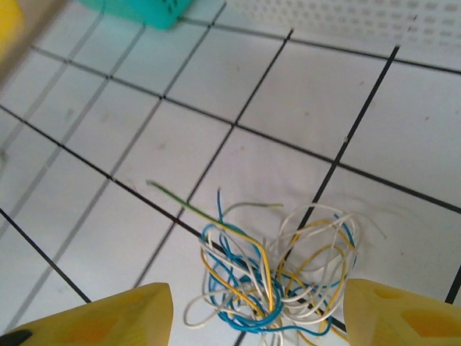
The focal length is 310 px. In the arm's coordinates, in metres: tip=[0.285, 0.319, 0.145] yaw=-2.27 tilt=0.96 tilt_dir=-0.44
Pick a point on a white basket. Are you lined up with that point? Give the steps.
White basket: at (456, 20)
Where the gripper would land if it went straight down: (322, 315)
Gap right in the image ≈ 0.109 m
Gap up in the image ≈ 0.160 m
Image right, in the arm's axes = (cos(yaw), sin(yaw)) = (cos(-2.27), sin(-2.27)) = (-0.644, -0.765)
Image up, in the arm's axes = (-sin(yaw), cos(yaw)) = (0.765, -0.644)
Move = gap right × image right + gap up × image up = 0.109 × (-0.644, -0.765) + 0.160 × (0.765, -0.644) = (0.052, -0.186) m
Target = tip + move = (0.285, 0.319) + (0.052, -0.186) = (0.337, 0.133) m
Distance to move = √(0.052² + (-0.186)²) = 0.193 m
Lined up (within 0.02 m)? 0.193 ≥ 0.02, so no
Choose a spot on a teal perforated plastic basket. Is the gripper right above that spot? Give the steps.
Teal perforated plastic basket: at (158, 10)
Where the gripper would land if it went straight down: (322, 315)
Gap right in the image ≈ -0.131 m
Gap up in the image ≈ 0.304 m
Image right, in the arm's axes = (cos(yaw), sin(yaw)) = (cos(-2.27), sin(-2.27)) = (-0.644, -0.765)
Image up, in the arm's axes = (-sin(yaw), cos(yaw)) = (0.765, -0.644)
Move = gap right × image right + gap up × image up = -0.131 × (-0.644, -0.765) + 0.304 × (0.765, -0.644) = (0.317, -0.096) m
Target = tip + move = (0.285, 0.319) + (0.317, -0.096) = (0.602, 0.223) m
Distance to move = √(0.317² + (-0.096)²) = 0.331 m
Lined up (within 0.02 m)? 0.331 ≥ 0.02, so no
